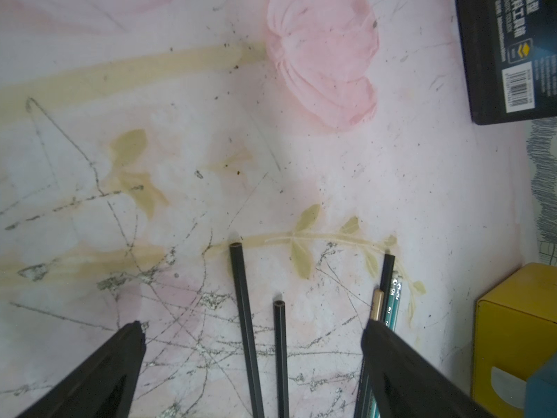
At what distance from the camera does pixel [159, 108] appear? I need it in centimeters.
The depth is 10.6 cm.
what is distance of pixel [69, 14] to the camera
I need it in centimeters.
The depth is 8.4 cm.
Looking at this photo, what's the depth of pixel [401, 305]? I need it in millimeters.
Close to 244 mm.
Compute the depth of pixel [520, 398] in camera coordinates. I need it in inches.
Looks like 12.5 in.
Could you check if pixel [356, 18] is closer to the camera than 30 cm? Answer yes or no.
Yes
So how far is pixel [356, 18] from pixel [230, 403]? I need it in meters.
It comes to 0.259 m.
